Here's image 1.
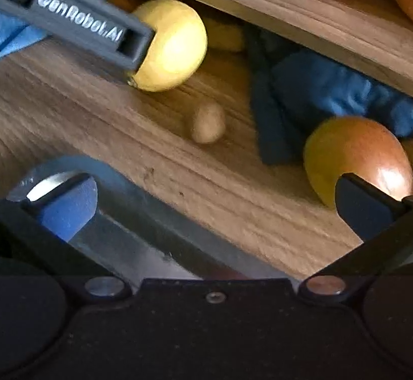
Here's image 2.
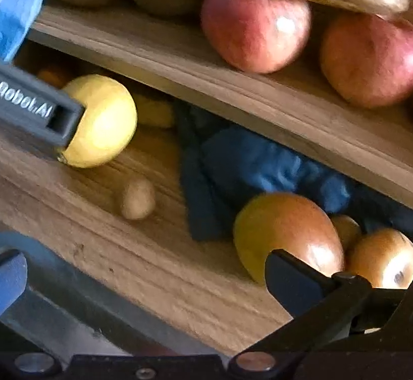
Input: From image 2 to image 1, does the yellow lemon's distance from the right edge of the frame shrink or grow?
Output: shrink
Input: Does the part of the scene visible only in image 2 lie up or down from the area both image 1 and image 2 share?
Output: up
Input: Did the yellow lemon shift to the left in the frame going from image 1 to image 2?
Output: yes
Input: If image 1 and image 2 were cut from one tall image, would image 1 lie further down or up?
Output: down
